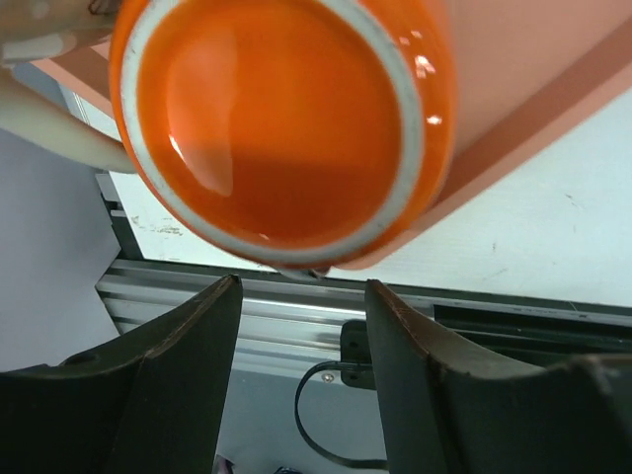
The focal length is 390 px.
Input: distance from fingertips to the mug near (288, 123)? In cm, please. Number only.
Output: 7.7
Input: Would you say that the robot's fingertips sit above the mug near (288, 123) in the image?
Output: no
